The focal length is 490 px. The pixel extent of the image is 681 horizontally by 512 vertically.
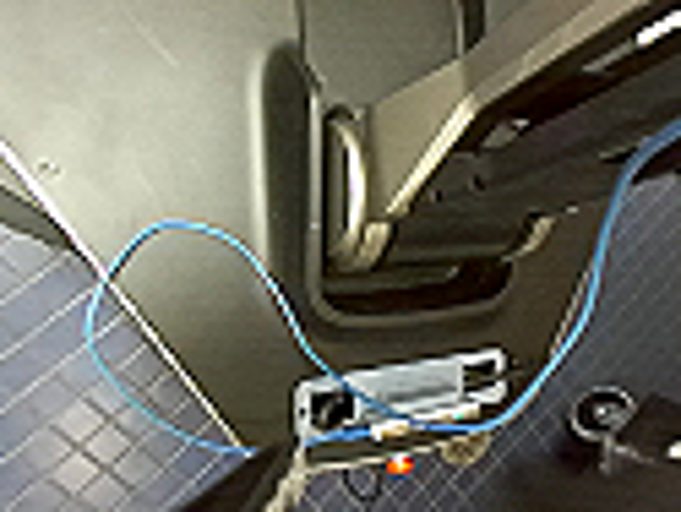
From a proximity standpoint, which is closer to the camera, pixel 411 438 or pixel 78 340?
pixel 411 438

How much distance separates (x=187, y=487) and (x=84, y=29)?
2.087 ft

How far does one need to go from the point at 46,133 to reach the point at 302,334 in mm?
230

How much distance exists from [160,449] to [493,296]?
535mm

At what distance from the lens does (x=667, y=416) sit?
0.880m

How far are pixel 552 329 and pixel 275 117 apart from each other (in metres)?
0.365

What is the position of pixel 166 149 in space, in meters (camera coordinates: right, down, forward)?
(-0.126, -0.077, 0.362)

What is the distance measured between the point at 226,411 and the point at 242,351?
4.8 cm

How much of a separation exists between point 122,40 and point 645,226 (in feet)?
3.742

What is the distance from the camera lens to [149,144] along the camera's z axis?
358 millimetres

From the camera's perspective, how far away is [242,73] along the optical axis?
381 millimetres

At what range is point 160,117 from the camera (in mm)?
360

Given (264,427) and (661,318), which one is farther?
(661,318)

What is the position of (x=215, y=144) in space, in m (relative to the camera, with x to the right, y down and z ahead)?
(-0.094, -0.084, 0.375)

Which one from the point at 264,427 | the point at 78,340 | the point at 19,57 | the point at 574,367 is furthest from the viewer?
the point at 574,367

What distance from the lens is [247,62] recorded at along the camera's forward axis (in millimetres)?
383

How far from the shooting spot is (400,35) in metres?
0.470

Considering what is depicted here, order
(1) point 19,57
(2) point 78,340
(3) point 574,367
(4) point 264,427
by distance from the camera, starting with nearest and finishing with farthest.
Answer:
(1) point 19,57 → (4) point 264,427 → (2) point 78,340 → (3) point 574,367

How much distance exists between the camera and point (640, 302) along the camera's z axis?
1.129 meters

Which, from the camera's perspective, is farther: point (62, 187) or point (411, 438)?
point (411, 438)

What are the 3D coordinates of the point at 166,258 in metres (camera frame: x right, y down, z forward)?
(-0.126, 0.002, 0.360)

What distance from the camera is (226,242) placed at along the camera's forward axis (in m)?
0.378

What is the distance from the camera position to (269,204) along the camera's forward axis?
38.9cm
